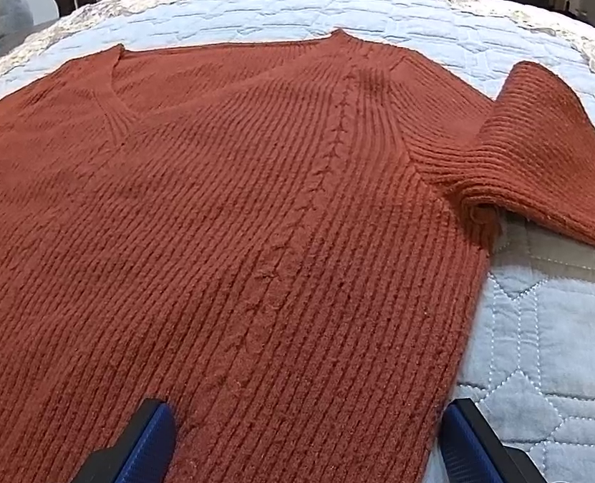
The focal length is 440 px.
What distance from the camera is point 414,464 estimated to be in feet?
0.315

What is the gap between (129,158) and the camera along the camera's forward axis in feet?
0.681

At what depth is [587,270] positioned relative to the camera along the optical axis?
146 mm

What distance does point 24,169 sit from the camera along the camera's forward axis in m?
0.216

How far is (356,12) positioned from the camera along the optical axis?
1.221 ft

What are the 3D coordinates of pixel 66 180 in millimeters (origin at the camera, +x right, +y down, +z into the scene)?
(-116, -33, 200)

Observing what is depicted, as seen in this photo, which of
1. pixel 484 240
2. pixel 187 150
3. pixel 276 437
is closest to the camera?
pixel 276 437

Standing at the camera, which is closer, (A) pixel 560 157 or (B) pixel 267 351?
(B) pixel 267 351

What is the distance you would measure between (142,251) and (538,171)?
0.512 feet

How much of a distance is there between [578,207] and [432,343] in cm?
9.3

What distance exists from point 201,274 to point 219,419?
0.171 feet

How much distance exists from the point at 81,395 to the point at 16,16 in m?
0.921

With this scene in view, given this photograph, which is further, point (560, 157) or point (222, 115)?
point (222, 115)

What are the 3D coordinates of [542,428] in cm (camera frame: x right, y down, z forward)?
(7.2, 5.3, 10.5)

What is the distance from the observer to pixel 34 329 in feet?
0.436

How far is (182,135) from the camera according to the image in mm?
219

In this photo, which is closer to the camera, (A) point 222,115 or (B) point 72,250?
(B) point 72,250

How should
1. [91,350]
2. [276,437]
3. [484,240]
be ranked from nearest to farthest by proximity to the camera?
[276,437] → [91,350] → [484,240]

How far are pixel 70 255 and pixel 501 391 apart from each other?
161mm

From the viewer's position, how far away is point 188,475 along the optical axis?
9.7 centimetres

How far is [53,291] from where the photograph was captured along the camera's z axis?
14.6 centimetres

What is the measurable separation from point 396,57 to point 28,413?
273 millimetres

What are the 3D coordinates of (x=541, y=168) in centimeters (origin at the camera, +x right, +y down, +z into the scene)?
(9.7, -3.2, 15.7)
